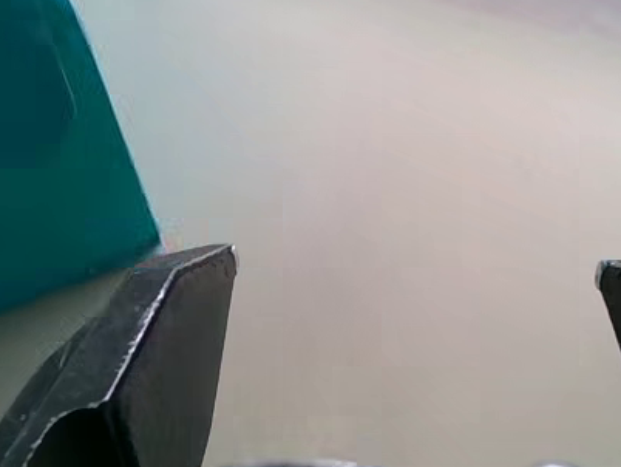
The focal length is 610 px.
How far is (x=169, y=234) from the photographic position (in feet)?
0.455

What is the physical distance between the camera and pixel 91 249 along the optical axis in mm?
131

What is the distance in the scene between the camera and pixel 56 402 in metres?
0.060

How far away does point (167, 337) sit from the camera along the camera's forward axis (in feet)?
0.233

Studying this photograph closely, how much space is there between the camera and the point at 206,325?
0.280 ft

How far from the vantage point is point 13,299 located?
0.132 metres

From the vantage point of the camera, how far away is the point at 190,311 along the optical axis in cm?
7.9

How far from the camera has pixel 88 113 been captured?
0.366 feet

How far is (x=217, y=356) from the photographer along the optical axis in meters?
0.089
